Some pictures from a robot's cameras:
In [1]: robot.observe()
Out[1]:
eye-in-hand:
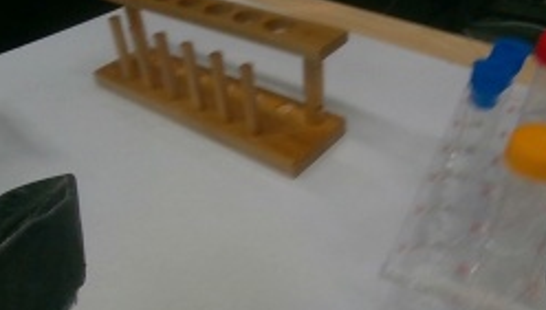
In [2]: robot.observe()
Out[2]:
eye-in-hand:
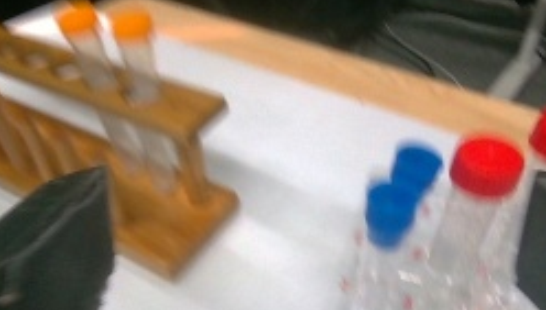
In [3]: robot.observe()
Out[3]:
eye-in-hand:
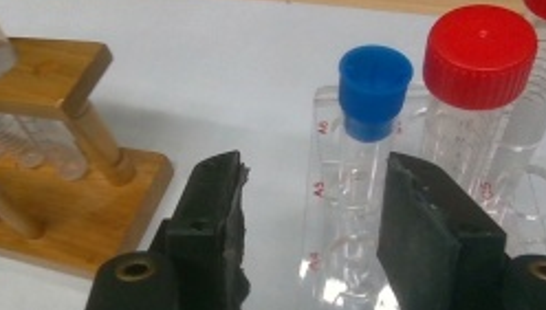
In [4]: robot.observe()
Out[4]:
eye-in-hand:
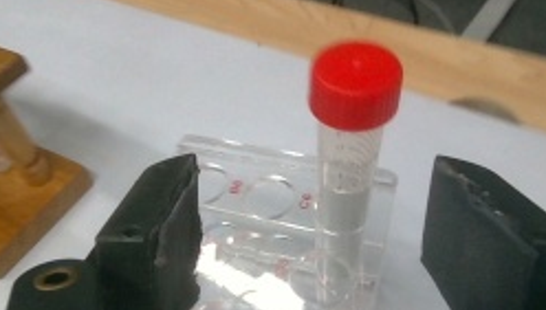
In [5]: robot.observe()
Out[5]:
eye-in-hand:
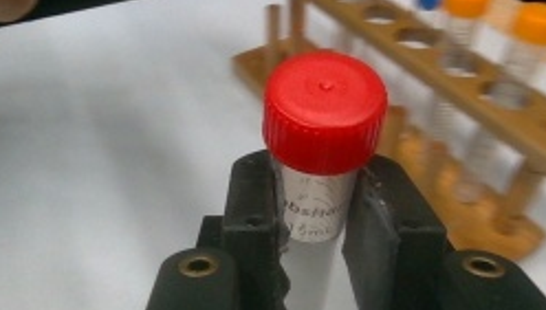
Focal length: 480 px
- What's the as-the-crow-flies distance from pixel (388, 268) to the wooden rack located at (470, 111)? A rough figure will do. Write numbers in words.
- seven inches
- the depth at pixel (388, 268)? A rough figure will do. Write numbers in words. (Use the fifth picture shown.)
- three inches
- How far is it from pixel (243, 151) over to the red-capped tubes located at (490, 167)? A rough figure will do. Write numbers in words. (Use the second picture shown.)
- nine inches
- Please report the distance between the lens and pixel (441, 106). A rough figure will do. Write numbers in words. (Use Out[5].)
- ten inches
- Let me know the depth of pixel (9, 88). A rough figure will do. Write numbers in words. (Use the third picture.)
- seven inches
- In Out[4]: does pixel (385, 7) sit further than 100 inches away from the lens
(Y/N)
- N
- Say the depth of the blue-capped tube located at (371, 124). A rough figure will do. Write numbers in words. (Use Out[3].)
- four inches
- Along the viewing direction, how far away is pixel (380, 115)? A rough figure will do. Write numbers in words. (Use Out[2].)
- fifteen inches
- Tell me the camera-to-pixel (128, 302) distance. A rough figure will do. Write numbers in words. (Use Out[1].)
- ten inches
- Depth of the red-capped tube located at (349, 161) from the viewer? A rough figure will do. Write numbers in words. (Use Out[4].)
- five inches
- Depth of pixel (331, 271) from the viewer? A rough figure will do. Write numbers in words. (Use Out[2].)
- eleven inches
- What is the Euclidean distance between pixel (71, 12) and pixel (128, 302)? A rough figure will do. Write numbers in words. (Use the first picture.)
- forty-two inches
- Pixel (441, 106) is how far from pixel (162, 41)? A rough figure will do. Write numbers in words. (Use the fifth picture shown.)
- ten inches
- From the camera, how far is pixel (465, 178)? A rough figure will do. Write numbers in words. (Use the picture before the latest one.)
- four inches
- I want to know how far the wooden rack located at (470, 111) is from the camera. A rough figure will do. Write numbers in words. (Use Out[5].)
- nine inches
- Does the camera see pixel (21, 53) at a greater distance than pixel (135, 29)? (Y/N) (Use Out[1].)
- Y
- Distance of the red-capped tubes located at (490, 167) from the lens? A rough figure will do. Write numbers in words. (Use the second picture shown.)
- six inches
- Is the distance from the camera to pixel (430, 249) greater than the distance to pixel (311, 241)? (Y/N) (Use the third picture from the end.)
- N
